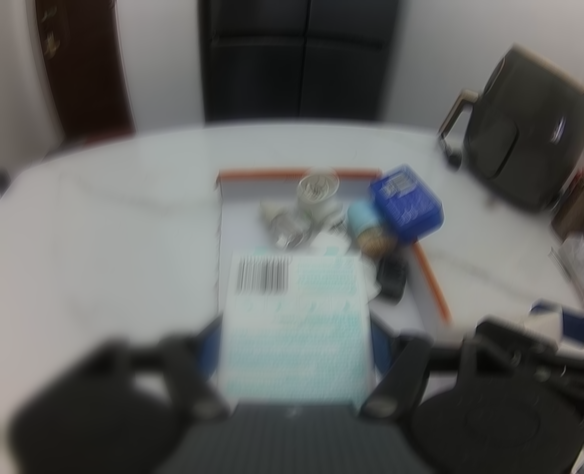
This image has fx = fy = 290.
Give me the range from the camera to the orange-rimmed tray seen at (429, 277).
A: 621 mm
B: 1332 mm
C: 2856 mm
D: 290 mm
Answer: D: 290 mm
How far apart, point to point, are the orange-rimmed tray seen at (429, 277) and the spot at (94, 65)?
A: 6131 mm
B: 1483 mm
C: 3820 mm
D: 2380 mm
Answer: D: 2380 mm
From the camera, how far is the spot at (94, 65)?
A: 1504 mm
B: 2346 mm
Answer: A: 1504 mm
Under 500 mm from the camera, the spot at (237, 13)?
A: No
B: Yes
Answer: A: No
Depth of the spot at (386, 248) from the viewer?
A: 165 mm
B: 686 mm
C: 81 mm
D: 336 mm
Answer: D: 336 mm
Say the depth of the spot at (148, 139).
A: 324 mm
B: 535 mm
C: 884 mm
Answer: B: 535 mm
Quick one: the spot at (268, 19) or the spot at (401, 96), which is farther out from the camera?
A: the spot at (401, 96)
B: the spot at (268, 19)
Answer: A: the spot at (401, 96)
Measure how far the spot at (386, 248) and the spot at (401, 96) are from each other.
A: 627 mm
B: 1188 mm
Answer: B: 1188 mm
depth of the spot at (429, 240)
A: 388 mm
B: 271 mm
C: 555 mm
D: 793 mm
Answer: A: 388 mm
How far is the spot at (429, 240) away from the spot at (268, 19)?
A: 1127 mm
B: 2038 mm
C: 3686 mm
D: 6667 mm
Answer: A: 1127 mm
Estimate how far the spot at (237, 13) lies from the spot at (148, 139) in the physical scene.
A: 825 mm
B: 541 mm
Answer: A: 825 mm
